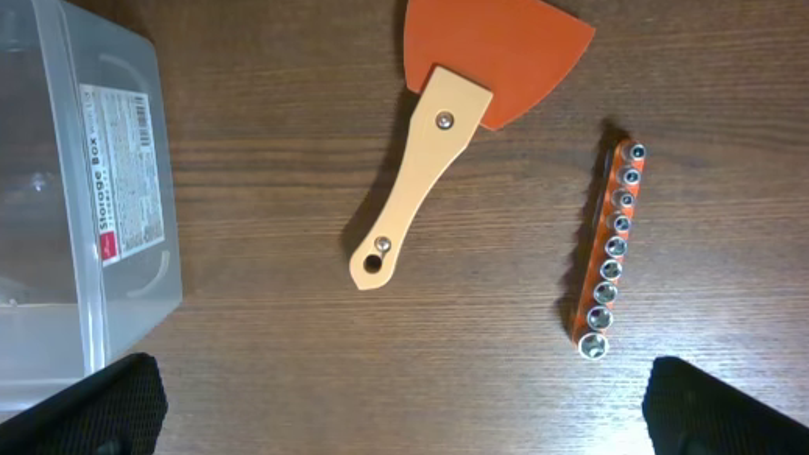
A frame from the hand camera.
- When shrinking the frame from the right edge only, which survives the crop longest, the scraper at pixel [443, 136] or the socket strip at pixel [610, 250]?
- The scraper
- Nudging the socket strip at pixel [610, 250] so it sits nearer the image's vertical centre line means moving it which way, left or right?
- Left
